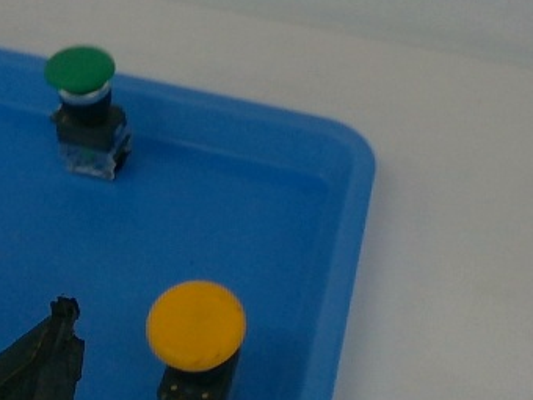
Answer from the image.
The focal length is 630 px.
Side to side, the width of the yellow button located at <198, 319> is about 0.037 m.
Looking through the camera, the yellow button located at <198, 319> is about 0.244 m away.
